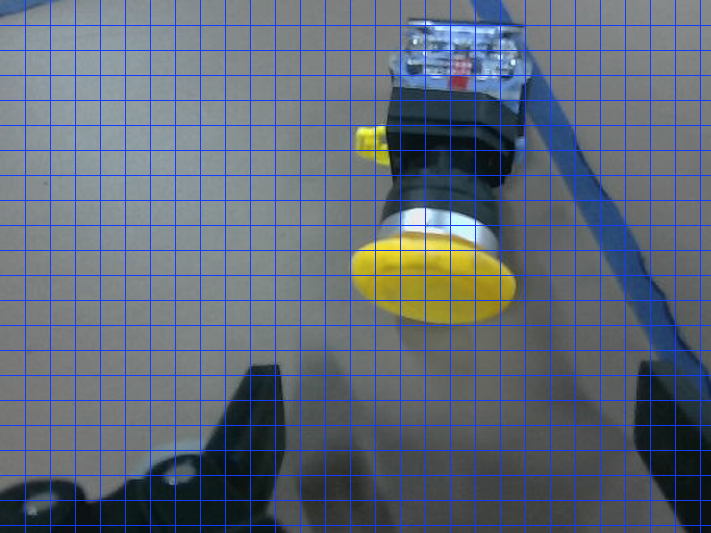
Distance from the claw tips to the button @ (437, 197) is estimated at 4.7 centimetres.
